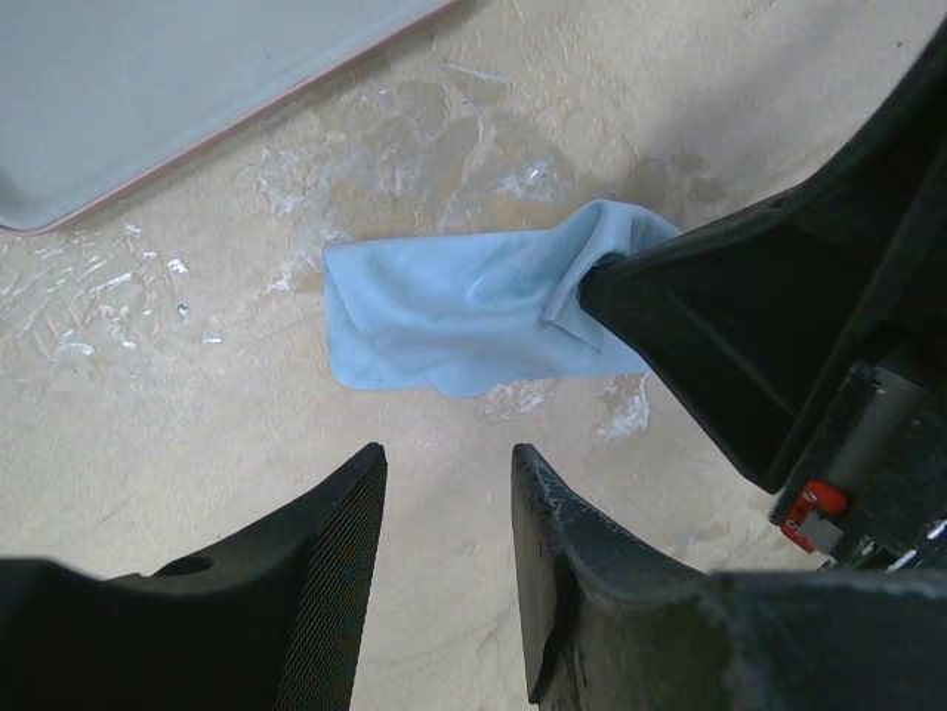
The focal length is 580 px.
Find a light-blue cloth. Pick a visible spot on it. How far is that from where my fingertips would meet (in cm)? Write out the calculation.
Where the fingertips would meet: pixel (449, 457), depth ≈ 14.8 cm
Light-blue cloth: pixel (462, 314), depth ≈ 20.0 cm
Ahead = object depth − fingertip depth = 20.0 − 14.8 = 5.2 cm
Right of the fingertips ≈ 0.2 cm
Down from the fingertips ≈ -4.1 cm
Distance = √(ahead² + right² + down²) = √(5.2² + 0.2² + (-4.1)²) = 6.6 cm
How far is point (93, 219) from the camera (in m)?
0.173
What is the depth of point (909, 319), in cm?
9.4
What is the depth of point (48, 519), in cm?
19.5
